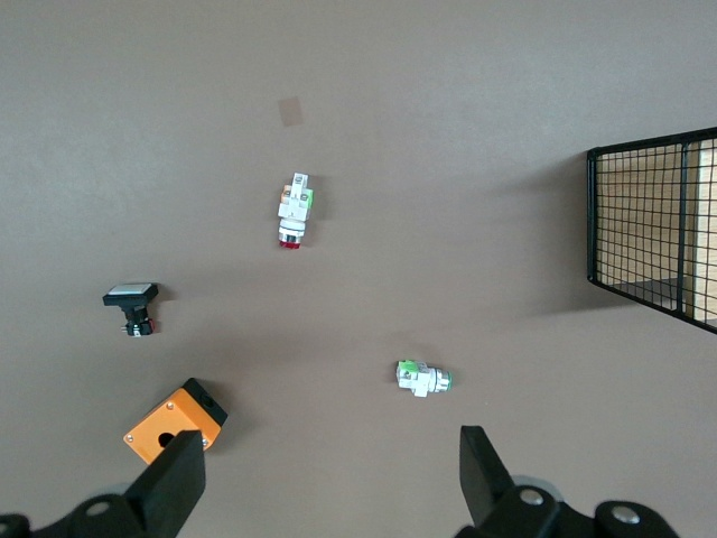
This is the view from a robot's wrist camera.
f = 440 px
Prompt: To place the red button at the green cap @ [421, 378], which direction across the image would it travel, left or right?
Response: Right.

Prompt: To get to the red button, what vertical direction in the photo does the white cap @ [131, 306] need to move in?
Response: Up.

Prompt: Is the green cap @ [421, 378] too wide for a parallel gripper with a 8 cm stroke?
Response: No.

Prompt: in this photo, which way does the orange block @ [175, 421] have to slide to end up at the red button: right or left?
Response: Right.

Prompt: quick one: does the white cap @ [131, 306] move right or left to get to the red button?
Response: Right.

